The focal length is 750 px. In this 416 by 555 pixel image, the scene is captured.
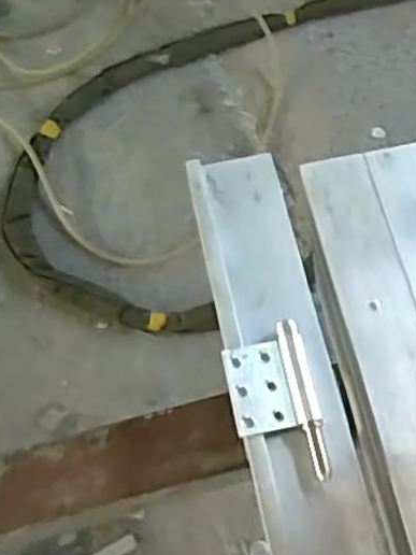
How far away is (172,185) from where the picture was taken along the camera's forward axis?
1.43m

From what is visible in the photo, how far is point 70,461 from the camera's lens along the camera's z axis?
783mm

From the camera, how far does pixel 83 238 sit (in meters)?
1.38

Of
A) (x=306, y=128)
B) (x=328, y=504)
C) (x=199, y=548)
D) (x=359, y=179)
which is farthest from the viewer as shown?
(x=306, y=128)

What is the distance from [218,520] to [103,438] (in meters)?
0.46

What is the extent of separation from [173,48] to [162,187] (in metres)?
0.31

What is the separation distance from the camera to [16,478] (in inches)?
30.62

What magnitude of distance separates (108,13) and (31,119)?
11.83 inches

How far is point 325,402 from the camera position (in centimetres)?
66.5

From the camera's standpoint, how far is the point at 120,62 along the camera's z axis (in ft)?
4.91

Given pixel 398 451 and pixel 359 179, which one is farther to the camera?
pixel 359 179

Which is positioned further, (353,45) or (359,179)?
(353,45)

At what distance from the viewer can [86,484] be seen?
77.1cm

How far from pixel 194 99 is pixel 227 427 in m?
0.91

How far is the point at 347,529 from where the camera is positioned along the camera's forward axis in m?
0.63

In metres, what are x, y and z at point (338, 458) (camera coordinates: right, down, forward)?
(0.112, 0.154, 0.652)

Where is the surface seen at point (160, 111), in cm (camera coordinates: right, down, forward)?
(-9.4, -33.4, 150.6)

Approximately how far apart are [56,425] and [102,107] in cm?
61.6

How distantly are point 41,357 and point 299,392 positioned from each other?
28.90 inches

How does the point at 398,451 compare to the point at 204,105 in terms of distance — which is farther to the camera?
the point at 204,105

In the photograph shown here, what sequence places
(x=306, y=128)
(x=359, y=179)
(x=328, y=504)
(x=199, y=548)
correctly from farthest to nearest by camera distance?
1. (x=306, y=128)
2. (x=199, y=548)
3. (x=359, y=179)
4. (x=328, y=504)

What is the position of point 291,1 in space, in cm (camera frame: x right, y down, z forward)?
(17.9, -59.3, 157.2)

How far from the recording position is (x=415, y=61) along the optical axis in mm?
1525
